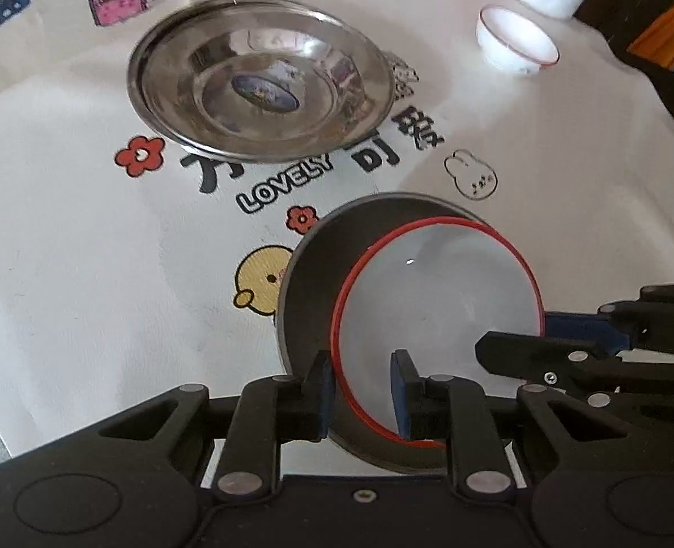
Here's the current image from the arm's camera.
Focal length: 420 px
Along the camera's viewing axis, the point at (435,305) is 6.7 inches out.
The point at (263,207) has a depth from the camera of 9.2 inches.
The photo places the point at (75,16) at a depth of 8.7 inches.
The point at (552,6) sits 16.4 inches from the camera.
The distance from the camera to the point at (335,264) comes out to 6.5 inches.
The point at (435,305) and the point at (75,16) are 12.2 inches apart.
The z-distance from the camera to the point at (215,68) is 10.0 inches.
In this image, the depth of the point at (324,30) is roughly 10.7 inches.
